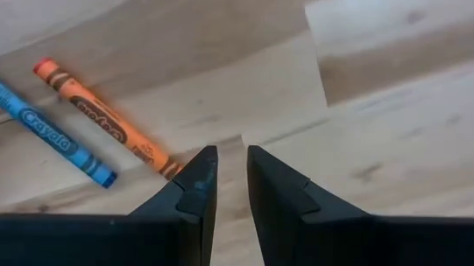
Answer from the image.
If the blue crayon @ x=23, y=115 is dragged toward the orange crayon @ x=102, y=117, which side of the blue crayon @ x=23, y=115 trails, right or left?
Left.

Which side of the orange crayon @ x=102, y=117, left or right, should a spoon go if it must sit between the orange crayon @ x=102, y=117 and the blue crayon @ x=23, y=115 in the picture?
Left.

